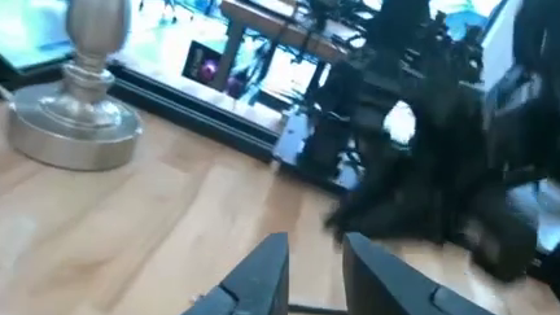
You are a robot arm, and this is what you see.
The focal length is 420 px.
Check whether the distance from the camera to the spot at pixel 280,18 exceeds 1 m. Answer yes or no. Yes
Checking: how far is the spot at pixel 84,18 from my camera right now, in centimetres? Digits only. 38.1
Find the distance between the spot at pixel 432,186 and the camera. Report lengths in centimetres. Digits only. 29.3
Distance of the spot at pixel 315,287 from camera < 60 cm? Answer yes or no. Yes
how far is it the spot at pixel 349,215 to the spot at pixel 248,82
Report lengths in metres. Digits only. 2.460
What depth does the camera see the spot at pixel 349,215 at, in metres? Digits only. 0.306
